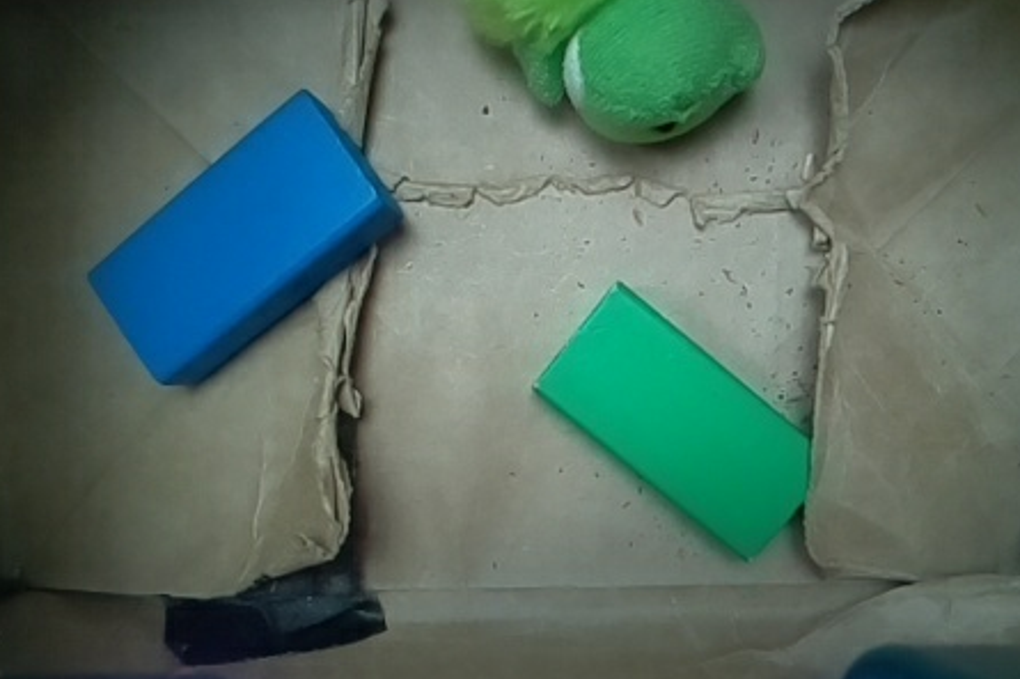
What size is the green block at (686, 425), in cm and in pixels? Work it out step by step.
True size ≈ 6.2 cm
Opposite edges: (576, 335), (793, 512)
Size in the image = √((793 - 576)² + (512 - 335)²) = 280 px
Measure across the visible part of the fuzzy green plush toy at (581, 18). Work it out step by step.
True size ≈ 5.7 cm
Opposite edges: (473, 18), (752, 18)
Size in the image = 752 - 473 = 279 px
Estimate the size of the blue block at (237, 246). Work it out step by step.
True size ≈ 6.6 cm
Opposite edges: (124, 336), (358, 151)
Size in the image = √((358 - 124)² + (336 - 151)²) = 298 px
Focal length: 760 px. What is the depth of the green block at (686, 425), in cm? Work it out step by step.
Depth = focal length · true size / size in the image = 760 · 6.2 / 280 = 16.8 cm
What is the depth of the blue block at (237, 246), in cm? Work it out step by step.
Depth = focal length · true size / size in the image = 760 · 6.6 / 298 = 16.8 cm
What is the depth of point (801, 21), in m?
0.172
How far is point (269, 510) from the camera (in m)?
0.175
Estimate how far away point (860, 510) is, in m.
0.172
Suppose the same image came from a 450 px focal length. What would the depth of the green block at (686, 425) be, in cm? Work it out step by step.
Depth = focal length · true size / size in the image = 450 · 6.2 / 280 = 10.0 cm
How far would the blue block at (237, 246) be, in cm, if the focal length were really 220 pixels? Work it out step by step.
Depth = focal length · true size / size in the image = 220 · 6.6 / 298 = 4.9 cm
